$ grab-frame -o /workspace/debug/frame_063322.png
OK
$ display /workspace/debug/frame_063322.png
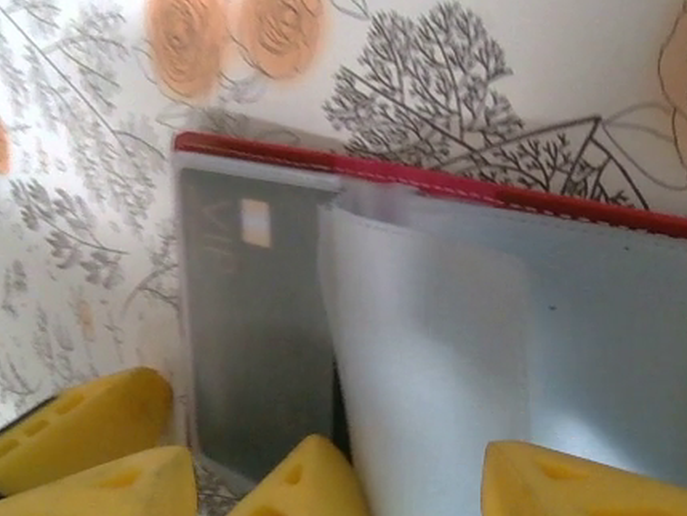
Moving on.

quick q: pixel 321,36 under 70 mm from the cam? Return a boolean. False
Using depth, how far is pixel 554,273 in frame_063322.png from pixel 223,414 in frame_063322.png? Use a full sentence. A straight line from pixel 554,273 in frame_063322.png to pixel 223,414 in frame_063322.png would be 109 mm long.
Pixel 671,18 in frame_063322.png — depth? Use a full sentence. Measured from the camera, pixel 671,18 in frame_063322.png is 89 mm away.
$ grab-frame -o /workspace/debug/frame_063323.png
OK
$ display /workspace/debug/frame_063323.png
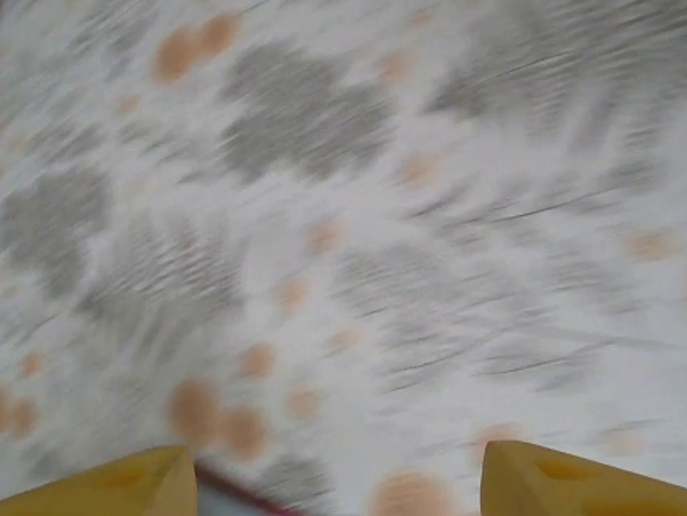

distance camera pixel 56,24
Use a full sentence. The distance between the lens and pixel 56,24 is 516 mm.
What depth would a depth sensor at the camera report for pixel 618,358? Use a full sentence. Pixel 618,358 appears at a camera distance of 247 mm.
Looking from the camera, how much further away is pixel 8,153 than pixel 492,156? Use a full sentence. The additional distance from the camera to pixel 8,153, beyond pixel 492,156, is 241 mm.
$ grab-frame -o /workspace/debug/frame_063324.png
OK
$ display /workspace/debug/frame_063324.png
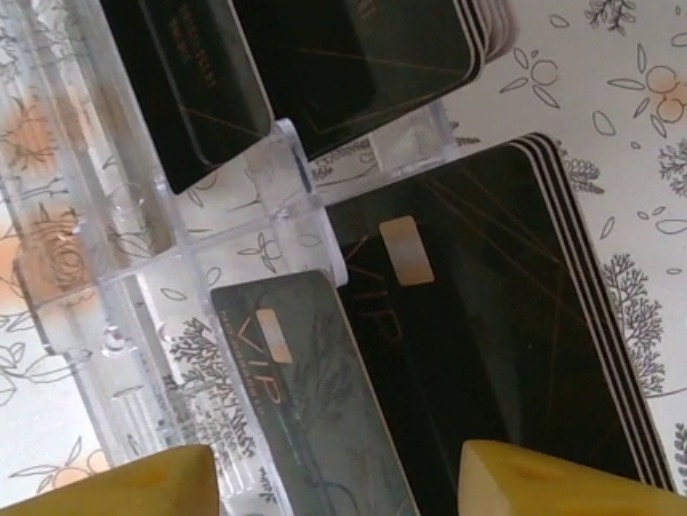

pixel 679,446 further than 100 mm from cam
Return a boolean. True
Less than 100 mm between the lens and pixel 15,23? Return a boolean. False
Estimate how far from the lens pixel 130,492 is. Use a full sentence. Along the camera's viewing axis, pixel 130,492 is 76 mm out.
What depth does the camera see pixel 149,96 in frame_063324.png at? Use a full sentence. Pixel 149,96 in frame_063324.png sits 115 mm from the camera.
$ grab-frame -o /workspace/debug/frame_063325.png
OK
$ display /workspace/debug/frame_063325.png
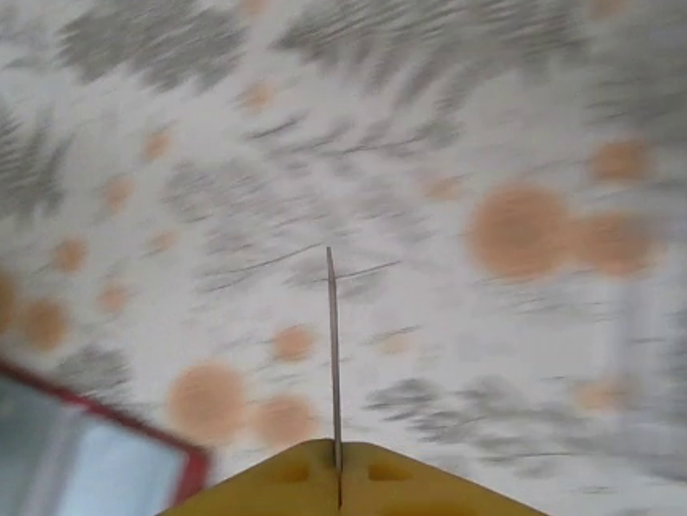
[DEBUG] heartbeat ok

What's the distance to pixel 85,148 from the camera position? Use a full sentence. Along the camera's viewing axis, pixel 85,148 is 352 mm out.
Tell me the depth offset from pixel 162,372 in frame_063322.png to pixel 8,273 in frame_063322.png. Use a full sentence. Along the optical axis, pixel 8,273 in frame_063322.png is offset behind pixel 162,372 in frame_063322.png by 99 mm.
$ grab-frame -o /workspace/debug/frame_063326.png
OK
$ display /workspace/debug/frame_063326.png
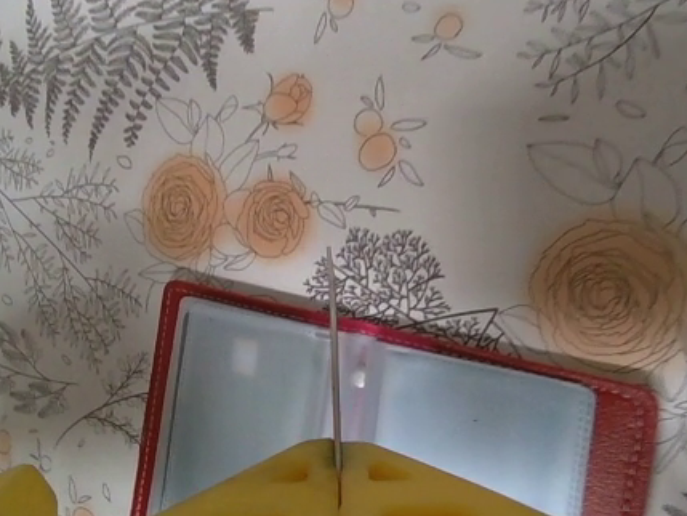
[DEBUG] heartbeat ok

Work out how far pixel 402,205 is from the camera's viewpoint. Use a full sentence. Pixel 402,205 sits 187 mm from the camera.
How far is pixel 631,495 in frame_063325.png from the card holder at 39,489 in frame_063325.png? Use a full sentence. Between pixel 631,495 in frame_063325.png and the card holder at 39,489 in frame_063325.png, the distance is 285 mm.
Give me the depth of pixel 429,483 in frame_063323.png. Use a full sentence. Seen from the camera, pixel 429,483 in frame_063323.png lies at a depth of 283 mm.
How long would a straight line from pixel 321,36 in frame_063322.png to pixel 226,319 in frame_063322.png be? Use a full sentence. Measured in 3D, the distance from pixel 321,36 in frame_063322.png to pixel 226,319 in frame_063322.png is 76 mm.
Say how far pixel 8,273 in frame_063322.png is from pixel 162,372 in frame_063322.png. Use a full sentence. The estimated distance from pixel 162,372 in frame_063322.png to pixel 8,273 in frame_063322.png is 152 mm.
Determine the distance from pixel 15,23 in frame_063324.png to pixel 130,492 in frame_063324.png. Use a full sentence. Measured point to point, pixel 15,23 in frame_063324.png and pixel 130,492 in frame_063324.png are 157 mm apart.
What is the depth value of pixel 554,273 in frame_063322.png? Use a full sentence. The distance between the lens and pixel 554,273 in frame_063322.png is 102 mm.
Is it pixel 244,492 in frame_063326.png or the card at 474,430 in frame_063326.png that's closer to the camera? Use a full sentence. For pixel 244,492 in frame_063326.png versus the card at 474,430 in frame_063326.png, closer to the camera is pixel 244,492 in frame_063326.png.
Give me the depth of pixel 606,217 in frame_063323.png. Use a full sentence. The picture puts pixel 606,217 in frame_063323.png at a depth of 256 mm.
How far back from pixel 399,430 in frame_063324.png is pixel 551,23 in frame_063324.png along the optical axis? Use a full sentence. The camera's distance to pixel 551,23 in frame_063324.png is greater than its distance to pixel 399,430 in frame_063324.png by 76 mm.
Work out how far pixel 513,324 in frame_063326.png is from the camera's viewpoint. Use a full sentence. Seen from the camera, pixel 513,324 in frame_063326.png lies at a depth of 171 mm.
